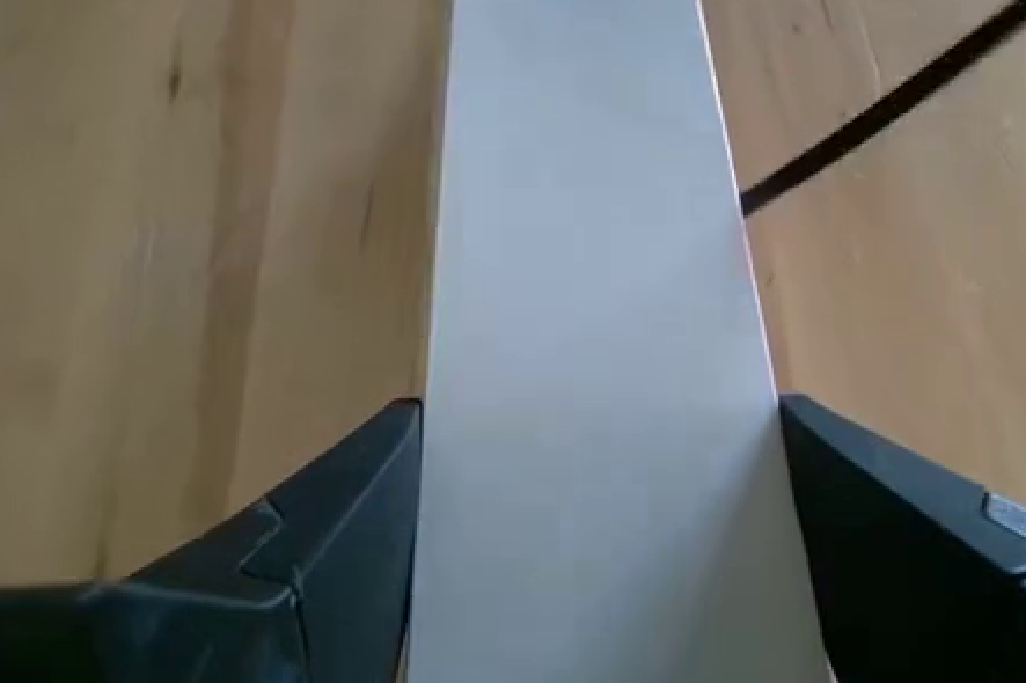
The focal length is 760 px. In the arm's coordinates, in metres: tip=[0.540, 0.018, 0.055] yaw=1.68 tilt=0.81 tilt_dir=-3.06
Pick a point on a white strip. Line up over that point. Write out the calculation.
White strip: at (612, 584)
Going straight down, the gripper lands at: (612, 438)
Offset right in the picture ≈ -0.002 m
Offset up in the picture ≈ -0.022 m
Picture right, in the arm's axes = (cos(yaw), sin(yaw)) = (cos(1.68), sin(1.68)) = (-0.109, 0.994)
Picture up, in the arm's axes = (-sin(yaw), cos(yaw)) = (-0.994, -0.109)
Move = offset right × picture right + offset up × picture up = -0.002 × (-0.109, 0.994) + (-0.022) × (-0.994, -0.109) = (0.022, 0.000) m
New position = tip + move = (0.540, 0.018) + (0.022, 0.000) = (0.562, 0.018) m
Distance to move = √(0.022² + 0.000²) = 0.022 m
Lined up already (within 0.02 m)? 0.022 ≥ 0.02, so no
